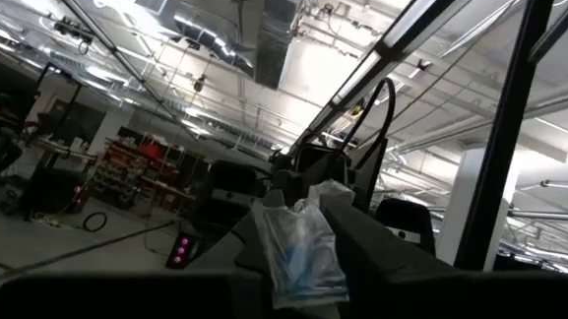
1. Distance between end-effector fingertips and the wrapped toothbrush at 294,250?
About 0.030 m.
